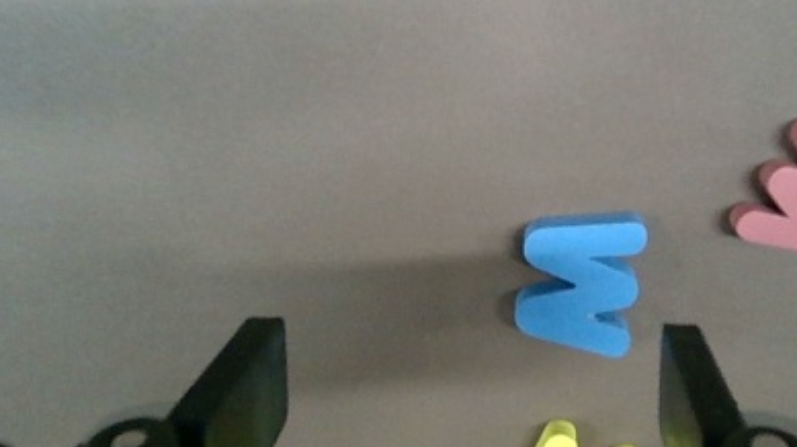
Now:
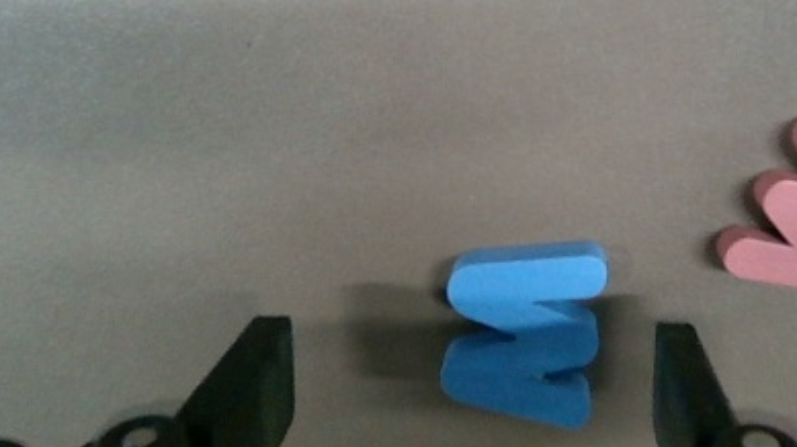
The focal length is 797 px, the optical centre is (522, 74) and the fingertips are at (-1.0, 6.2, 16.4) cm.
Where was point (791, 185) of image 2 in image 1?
[789, 171]
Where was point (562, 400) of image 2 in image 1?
[607, 334]
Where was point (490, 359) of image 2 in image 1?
[553, 301]
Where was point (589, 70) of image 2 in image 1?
[621, 74]
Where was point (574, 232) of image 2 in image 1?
[620, 204]
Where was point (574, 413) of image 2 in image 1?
[616, 344]
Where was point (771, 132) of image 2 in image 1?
[774, 130]
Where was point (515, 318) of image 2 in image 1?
[574, 270]
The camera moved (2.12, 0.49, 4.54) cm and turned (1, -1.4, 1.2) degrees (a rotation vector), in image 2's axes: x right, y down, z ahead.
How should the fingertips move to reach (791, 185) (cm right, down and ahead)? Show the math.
Same point in image 1: (789, 171)
Lens distortion: small
Corrected for the turn = (789, 171) rotated by (-1, 1.4, -1.2) degrees = (814, 180)
Disparity in x = 814 - 791 = 23 px
Pixels from centre = 814 - 522 = 292 px
Depth = (focal length × move right - pixels from centre × move ahead) / disparity = (797 × 2.12 - 292 × 4.54) / 23 = (1689.64 - 1325.68) / 23 = 363.96 / 23 = 15.8 cm
Right of the camera = (x - centre x) × depth / focal length = (791 - 522) × 15.8 / 797 = 5.3 cm
Down from the camera = (y - centre y) × depth / focal length = (185 - 74) × 15.8 / 797 = 2.2 cm
Offset = (right, down, depth) - fingertips = (5.3, 2.2, 15.8) - (-1.0, 6.2, 16.4) = (6.3, -4.0, -0.6) cm
Between the fingers? no
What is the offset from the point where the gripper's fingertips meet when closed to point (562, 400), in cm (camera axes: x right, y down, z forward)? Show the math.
Same point in image 1: (607, 334)
Lens distortion: small
Corrected for the turn = (607, 334) rotated by (-1, 1.4, -1.2) degrees = (633, 348)
Disparity in x = 633 - 562 = 71 px
Pixels from centre = 633 - 522 = 111 px
Depth = (focal length × move right - pixels from centre × move ahead) / disparity = (797 × 2.12 - 111 × 4.54) / 71 = (1689.64 - 503.94) / 71 = 1185.7 / 71 = 16.7 cm
Right of the camera = (x - centre x) × depth / focal length = (562 - 522) × 16.7 / 797 = 0.8 cm
Down from the camera = (y - centre y) × depth / focal length = (400 - 74) × 16.7 / 797 = 6.8 cm
Offset = (right, down, depth) - fingertips = (0.8, 6.8, 16.7) - (-1.0, 6.2, 16.4) = (1.8, 0.6, 0.3) cm
Between the fingers? yes
